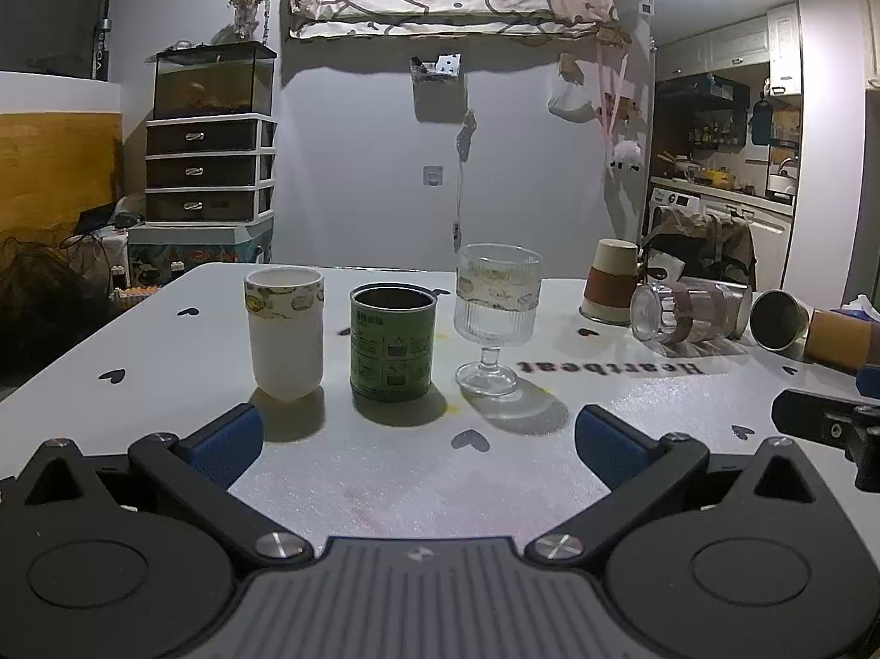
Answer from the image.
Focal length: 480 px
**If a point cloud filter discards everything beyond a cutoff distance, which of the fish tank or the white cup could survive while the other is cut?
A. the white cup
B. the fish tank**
A.

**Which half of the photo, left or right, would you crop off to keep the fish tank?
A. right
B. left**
A.

